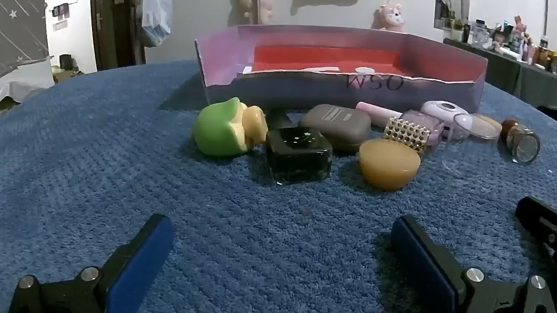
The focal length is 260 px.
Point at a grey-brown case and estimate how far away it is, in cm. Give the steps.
Pixel: (337, 126)
Edges: (299, 121), (369, 134)
Apparent size = √((369 − 299)² + (134 − 121)²) = 71 px
Physical size ≈ 5.0 cm
Depth = focal length × physical size ÷ apparent size = 260 × 5.0 ÷ 71 = 18.3 cm
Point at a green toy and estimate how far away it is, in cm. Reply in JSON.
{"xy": [219, 133], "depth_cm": 15.8}
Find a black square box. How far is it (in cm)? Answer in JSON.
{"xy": [298, 154], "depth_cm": 14.1}
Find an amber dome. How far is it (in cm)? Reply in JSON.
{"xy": [388, 165], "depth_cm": 13.5}
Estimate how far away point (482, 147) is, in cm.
18.2
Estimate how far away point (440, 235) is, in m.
0.106
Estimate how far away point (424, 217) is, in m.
0.118
